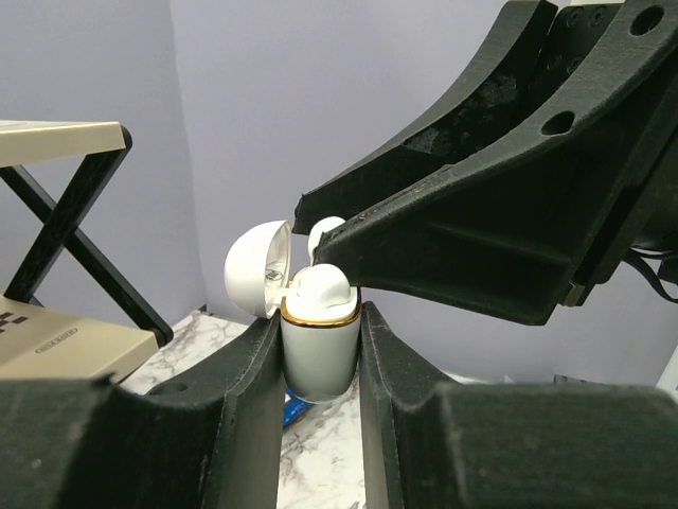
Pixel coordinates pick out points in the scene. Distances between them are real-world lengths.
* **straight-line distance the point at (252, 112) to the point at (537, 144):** 72.4 cm.
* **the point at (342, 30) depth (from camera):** 65.3 cm.
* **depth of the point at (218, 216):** 87.5 cm.
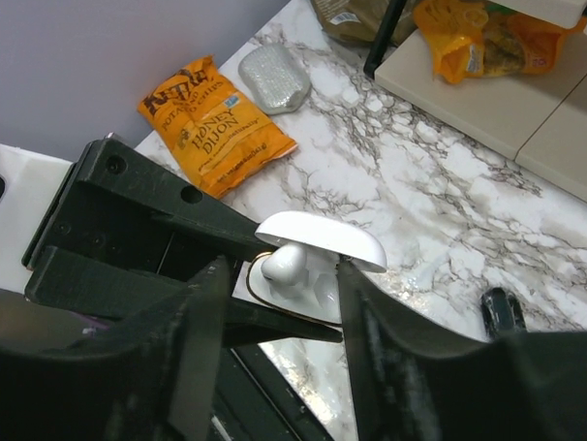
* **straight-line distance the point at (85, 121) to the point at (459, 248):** 61.2 cm.
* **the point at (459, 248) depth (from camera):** 46.0 cm.
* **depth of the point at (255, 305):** 15.9 cm.
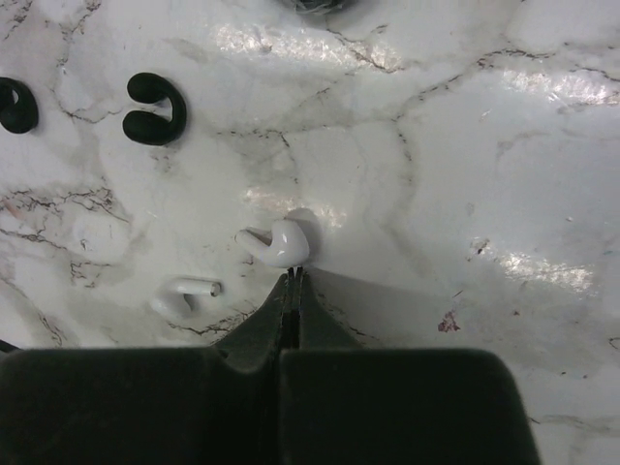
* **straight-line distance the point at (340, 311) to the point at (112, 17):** 14.7 cm.
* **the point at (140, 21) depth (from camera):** 14.5 cm.
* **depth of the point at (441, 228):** 13.0 cm.
